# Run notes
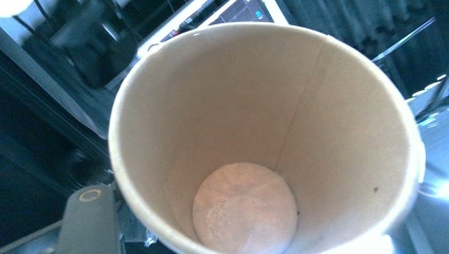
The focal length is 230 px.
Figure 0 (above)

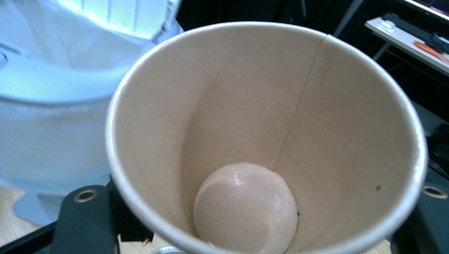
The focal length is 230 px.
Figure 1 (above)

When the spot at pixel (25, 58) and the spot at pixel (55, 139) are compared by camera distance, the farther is the spot at pixel (55, 139).
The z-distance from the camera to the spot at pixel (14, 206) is 287 millimeters.
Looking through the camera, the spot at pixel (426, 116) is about 1609 millimeters away.
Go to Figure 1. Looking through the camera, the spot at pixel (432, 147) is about 1295 millimeters away.
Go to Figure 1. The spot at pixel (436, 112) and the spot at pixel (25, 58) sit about 2207 millimeters from each other.
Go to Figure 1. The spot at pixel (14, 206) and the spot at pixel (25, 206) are 14 millimeters apart.
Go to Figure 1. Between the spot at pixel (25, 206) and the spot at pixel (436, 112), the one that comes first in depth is the spot at pixel (25, 206).
